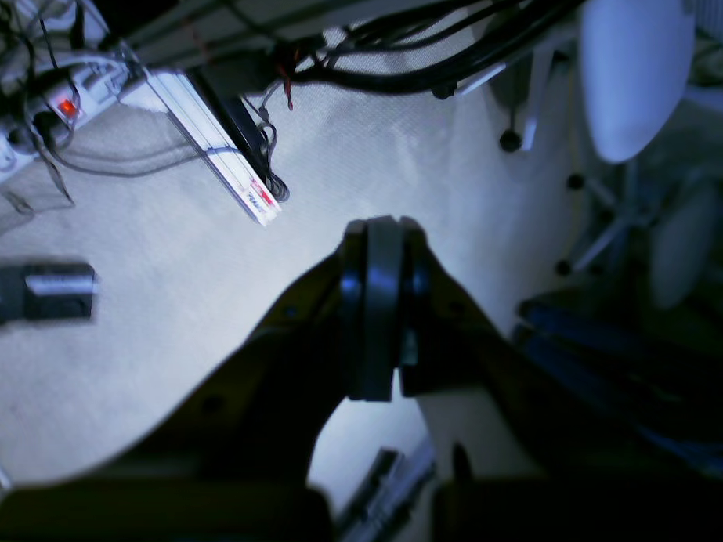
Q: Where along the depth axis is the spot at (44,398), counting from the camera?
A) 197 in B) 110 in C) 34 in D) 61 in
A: C
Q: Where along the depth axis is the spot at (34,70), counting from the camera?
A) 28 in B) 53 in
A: A
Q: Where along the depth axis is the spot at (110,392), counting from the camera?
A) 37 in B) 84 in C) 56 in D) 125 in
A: A
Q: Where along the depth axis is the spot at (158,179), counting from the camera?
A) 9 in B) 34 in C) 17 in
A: B
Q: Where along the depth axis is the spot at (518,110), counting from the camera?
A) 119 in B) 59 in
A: B
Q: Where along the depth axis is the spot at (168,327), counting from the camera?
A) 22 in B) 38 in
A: B
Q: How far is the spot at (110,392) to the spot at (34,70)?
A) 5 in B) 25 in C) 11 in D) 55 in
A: B
